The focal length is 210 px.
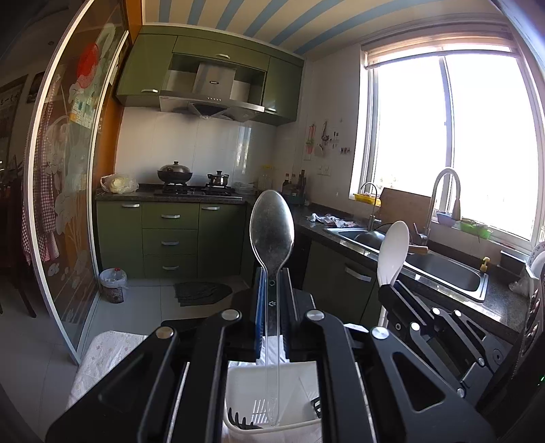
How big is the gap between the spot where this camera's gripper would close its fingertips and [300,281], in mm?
995

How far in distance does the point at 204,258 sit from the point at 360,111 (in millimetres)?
1755

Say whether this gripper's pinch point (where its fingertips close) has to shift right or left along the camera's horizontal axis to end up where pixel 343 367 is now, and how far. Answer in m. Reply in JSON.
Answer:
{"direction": "right", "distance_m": 0.022}

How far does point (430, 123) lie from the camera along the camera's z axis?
0.949m

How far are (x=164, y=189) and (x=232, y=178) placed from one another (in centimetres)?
79.5

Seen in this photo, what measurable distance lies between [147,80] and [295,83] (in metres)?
1.447

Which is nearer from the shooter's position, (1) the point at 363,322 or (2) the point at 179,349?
(2) the point at 179,349

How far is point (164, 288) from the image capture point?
1.582 meters

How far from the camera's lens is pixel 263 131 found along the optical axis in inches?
87.83

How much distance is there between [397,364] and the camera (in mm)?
51

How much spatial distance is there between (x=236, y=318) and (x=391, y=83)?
5.954 feet

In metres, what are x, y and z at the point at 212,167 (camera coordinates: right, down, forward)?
(-0.608, -0.578, 2.078)

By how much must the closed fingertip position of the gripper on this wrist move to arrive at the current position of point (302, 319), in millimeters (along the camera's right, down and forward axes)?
(13, 4, -52)

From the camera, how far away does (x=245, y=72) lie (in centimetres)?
168.4

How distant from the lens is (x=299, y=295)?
9.6 centimetres

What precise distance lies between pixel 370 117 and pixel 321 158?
1.901 ft

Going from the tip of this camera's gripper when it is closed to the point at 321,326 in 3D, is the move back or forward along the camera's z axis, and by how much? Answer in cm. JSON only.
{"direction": "back", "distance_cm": 6.1}

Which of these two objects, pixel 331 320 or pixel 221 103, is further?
pixel 221 103

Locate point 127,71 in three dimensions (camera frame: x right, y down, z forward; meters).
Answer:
(-1.223, -1.291, 1.105)

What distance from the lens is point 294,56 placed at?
5.585 feet

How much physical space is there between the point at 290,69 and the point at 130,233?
7.014 feet

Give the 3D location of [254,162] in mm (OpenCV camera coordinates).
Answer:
(-177, -687, 2282)

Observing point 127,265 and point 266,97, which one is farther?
point 266,97

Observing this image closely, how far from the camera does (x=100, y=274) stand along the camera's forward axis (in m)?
1.188

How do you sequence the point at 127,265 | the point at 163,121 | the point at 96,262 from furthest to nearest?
the point at 163,121, the point at 127,265, the point at 96,262

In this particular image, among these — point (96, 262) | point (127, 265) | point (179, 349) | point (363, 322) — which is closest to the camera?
point (179, 349)

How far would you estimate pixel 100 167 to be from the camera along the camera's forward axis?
126.6 centimetres
